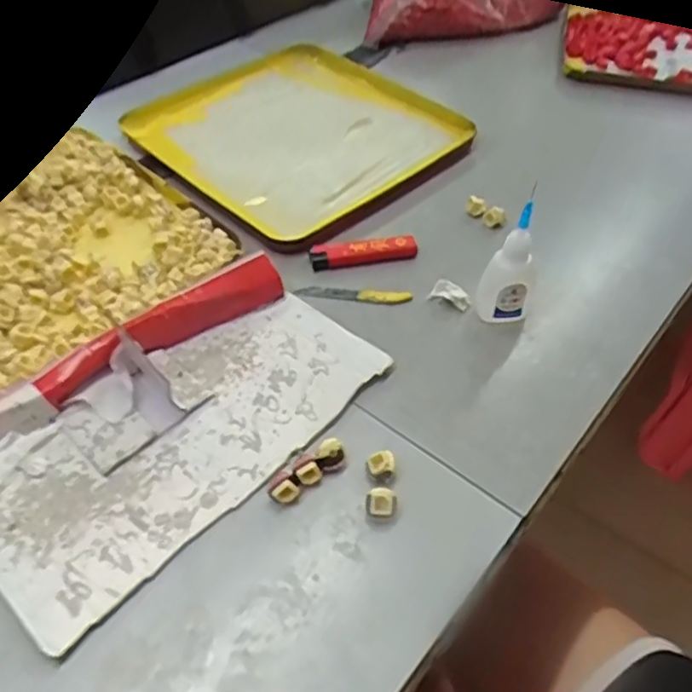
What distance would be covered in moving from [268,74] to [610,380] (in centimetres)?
45.7

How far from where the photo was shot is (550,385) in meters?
0.395

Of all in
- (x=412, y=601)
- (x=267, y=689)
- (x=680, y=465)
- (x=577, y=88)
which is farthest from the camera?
(x=680, y=465)

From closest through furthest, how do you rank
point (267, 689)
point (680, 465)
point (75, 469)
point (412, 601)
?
point (267, 689) < point (412, 601) < point (75, 469) < point (680, 465)

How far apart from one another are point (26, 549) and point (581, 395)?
0.317 metres

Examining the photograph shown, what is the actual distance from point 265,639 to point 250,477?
84 mm

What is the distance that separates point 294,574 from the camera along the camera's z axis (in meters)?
0.318

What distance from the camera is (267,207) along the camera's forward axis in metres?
0.515

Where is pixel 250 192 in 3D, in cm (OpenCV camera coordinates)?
(-7.9, -12.7, 52.8)

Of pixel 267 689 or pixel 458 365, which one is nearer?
pixel 267 689

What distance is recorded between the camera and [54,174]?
19.48 inches

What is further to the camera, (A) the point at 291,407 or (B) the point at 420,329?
(B) the point at 420,329

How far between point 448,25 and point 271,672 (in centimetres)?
66.0

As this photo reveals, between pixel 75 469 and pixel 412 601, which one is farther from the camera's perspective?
pixel 75 469

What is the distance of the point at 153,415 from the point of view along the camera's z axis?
0.371 meters

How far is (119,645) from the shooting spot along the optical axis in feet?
0.961

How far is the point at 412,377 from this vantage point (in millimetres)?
395

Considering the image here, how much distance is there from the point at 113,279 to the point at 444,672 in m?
0.352

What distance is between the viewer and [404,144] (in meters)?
0.557

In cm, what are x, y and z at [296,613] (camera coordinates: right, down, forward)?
(-2.3, 12.7, 30.6)

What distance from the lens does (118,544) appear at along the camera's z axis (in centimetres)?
32.4

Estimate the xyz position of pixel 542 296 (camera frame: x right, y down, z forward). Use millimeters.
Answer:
(129, -33, 420)

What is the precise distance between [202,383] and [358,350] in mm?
98
